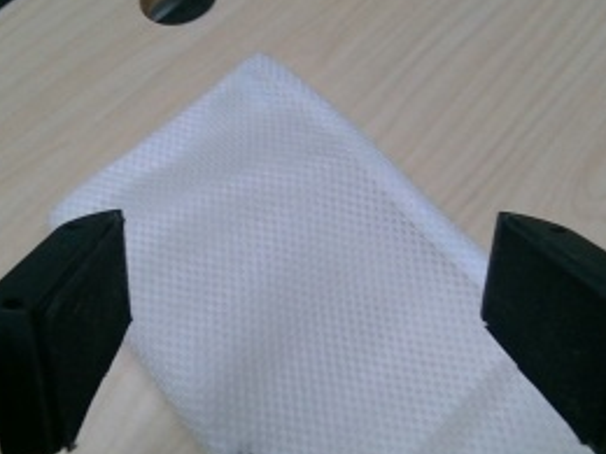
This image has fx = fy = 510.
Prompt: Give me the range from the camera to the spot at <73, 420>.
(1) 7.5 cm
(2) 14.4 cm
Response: (1) 7.5 cm

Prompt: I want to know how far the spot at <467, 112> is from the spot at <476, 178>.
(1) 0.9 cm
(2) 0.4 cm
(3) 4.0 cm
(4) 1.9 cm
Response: (3) 4.0 cm

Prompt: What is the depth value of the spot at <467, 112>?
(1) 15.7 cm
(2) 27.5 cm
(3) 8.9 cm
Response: (2) 27.5 cm

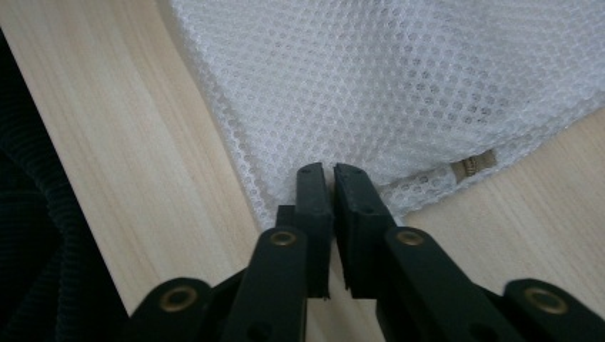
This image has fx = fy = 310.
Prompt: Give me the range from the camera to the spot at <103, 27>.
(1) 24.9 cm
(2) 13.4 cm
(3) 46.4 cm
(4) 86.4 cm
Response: (2) 13.4 cm

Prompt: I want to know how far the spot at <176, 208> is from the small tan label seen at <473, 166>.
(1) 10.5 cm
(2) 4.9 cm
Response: (1) 10.5 cm

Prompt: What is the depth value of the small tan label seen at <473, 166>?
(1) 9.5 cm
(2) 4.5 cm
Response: (1) 9.5 cm

